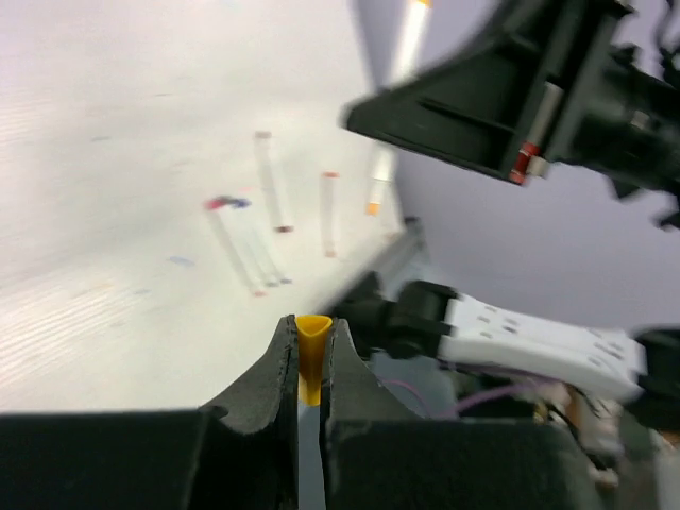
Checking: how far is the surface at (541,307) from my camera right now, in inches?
28.9 in.
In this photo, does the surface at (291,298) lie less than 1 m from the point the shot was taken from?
Yes.
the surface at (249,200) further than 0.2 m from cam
Yes.
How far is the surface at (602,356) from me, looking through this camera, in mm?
424 mm.
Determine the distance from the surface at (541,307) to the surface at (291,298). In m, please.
0.483 m.
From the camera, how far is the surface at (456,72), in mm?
203 mm.
